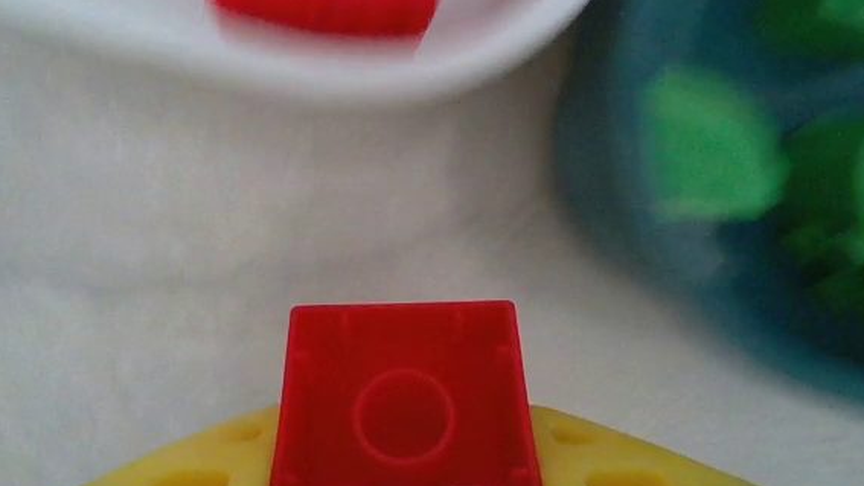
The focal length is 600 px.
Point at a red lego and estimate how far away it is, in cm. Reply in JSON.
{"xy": [366, 404], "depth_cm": 6.4}
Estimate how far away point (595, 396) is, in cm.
16.2
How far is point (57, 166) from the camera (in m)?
0.147
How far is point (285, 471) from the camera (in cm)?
6.3
